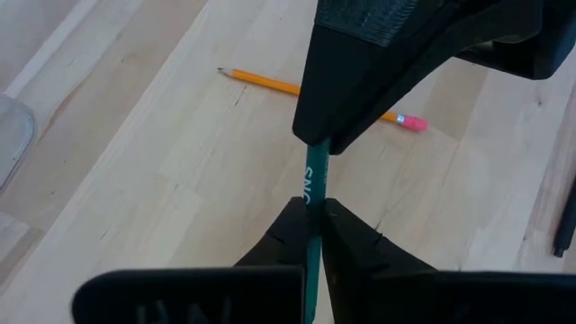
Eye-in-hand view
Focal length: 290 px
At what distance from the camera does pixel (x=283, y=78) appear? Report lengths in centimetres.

Pixel (x=283, y=78) sits about 27.6 cm away.

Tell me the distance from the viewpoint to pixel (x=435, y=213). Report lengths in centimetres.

Around 27.3 cm.

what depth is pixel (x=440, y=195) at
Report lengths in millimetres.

Somewhere near 277 mm.

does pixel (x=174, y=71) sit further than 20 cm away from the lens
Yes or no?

Yes

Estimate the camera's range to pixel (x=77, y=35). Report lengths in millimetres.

Approximately 257 mm.

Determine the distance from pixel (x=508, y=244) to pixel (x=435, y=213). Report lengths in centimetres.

8.0 cm

